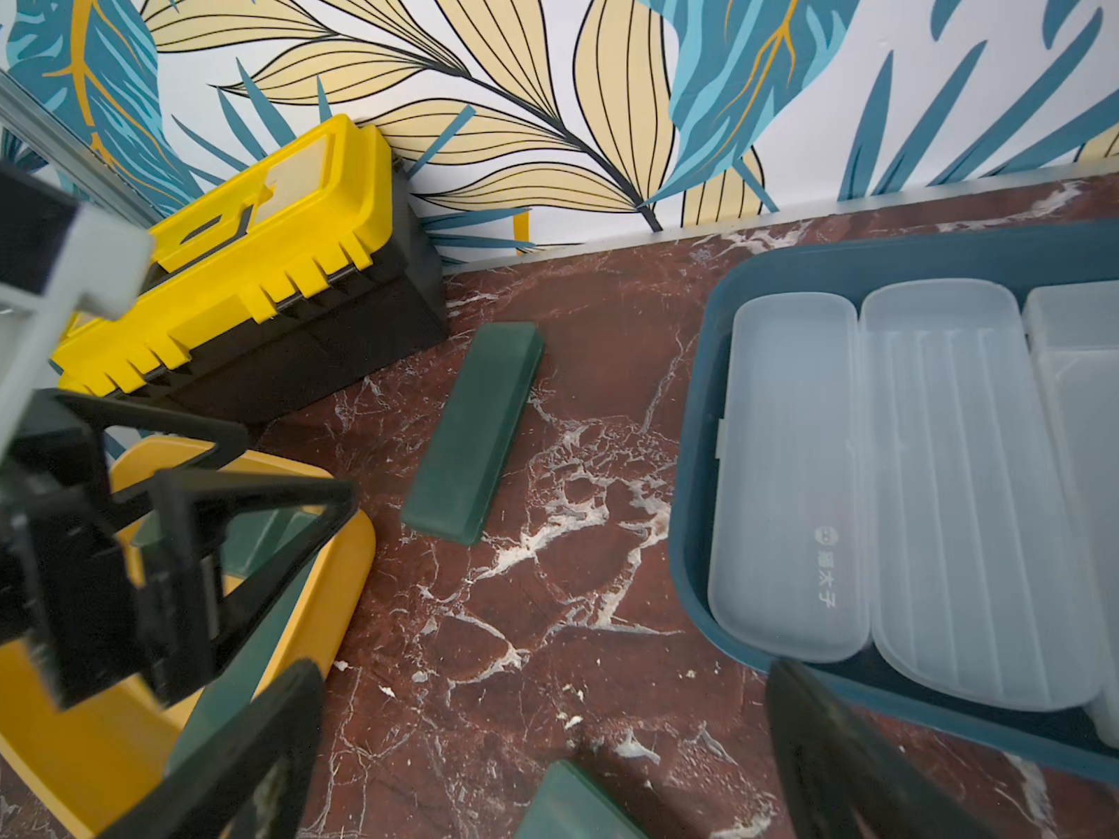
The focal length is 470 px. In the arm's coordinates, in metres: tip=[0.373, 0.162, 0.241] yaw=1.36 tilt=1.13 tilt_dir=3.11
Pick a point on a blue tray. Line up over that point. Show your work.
Blue tray: at (1057, 254)
Spot straight below the gripper: (681, 750)
Error right in the image ≈ 0.248 m
Error up in the image ≈ 0.208 m
Image right, in the arm's axes = (cos(yaw), sin(yaw)) = (cos(1.36), sin(1.36)) = (0.209, 0.978)
Image up, in the arm's axes = (-sin(yaw), cos(yaw)) = (-0.978, 0.209)
Move = error right × image right + error up × image up = 0.248 × (0.209, 0.978) + 0.208 × (-0.978, 0.209) = (-0.152, 0.286) m
Target = tip + move = (0.373, 0.162) + (-0.152, 0.286) = (0.221, 0.448) m
Length of the move = √((-0.152)² + 0.286²) = 0.324 m
Lined up before moving (within 0.02 m)? 0.324 ≥ 0.02, so no
